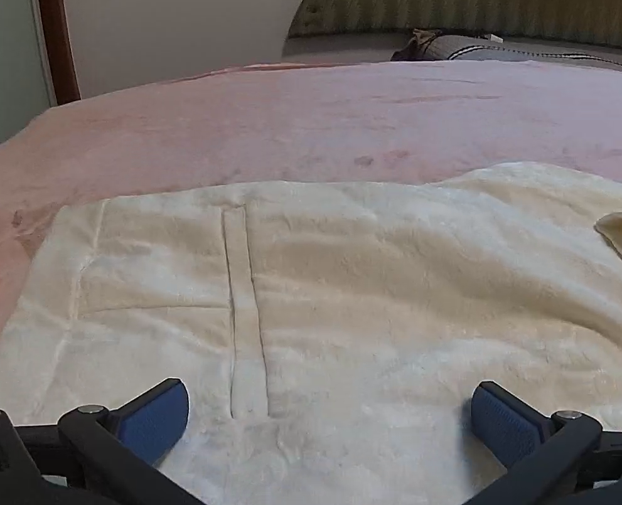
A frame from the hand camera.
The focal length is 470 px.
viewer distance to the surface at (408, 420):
13.8 cm
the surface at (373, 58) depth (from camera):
138.3 cm
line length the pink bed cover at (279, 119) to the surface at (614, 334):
36.4 cm
